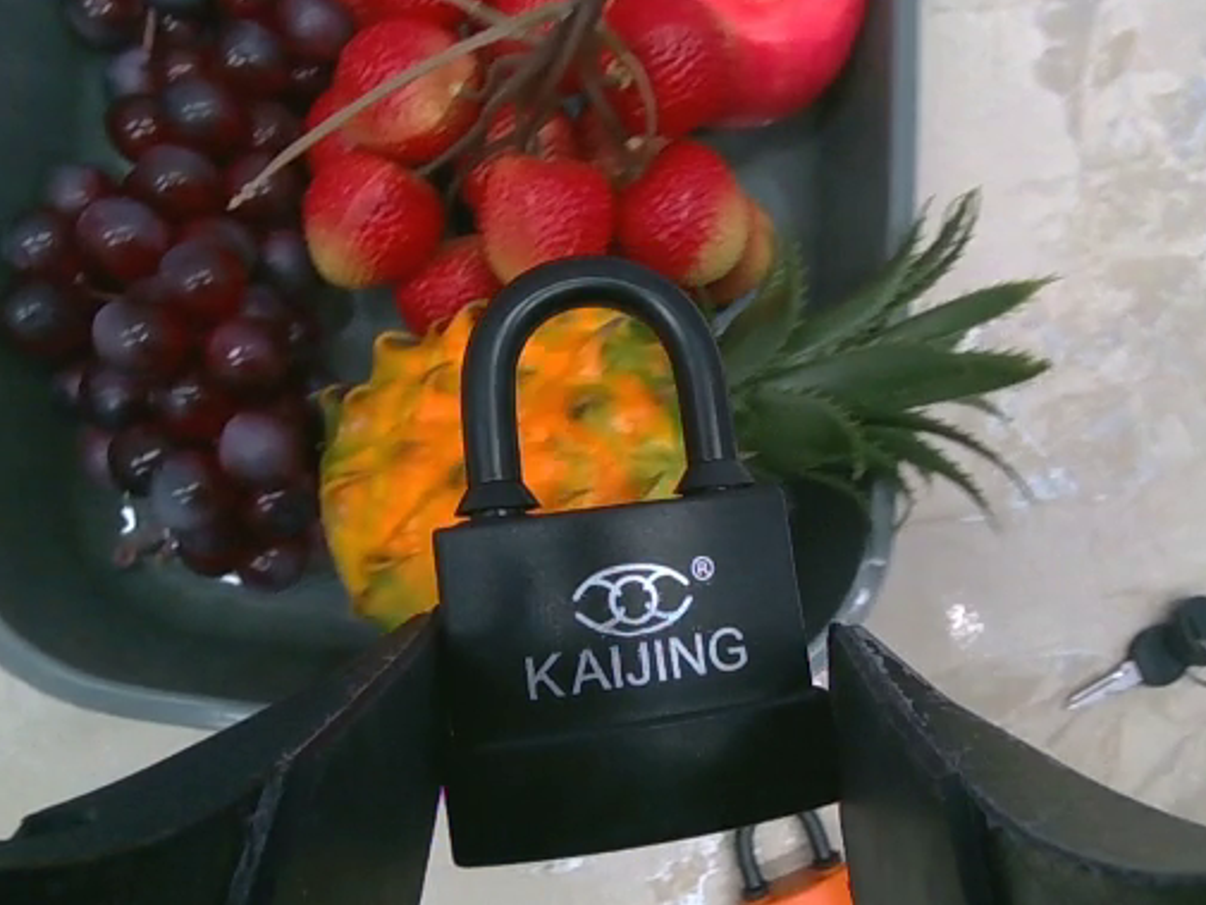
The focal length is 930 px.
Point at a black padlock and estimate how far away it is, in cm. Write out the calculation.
Position in the image: (634, 696)
Opposite edges: (567, 262), (650, 841)
Size in the image = sqrt((650 - 567)**2 + (841 - 262)**2) = 585 px
True size ~ 8.5 cm
Distance from the camera = focal length * true size / size in the image = 930 * 8.5 / 585 = 13.5 cm
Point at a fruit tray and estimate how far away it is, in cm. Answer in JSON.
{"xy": [165, 645], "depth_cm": 26.0}
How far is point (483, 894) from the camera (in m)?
0.305
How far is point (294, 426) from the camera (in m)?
0.234
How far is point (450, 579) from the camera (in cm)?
13.0
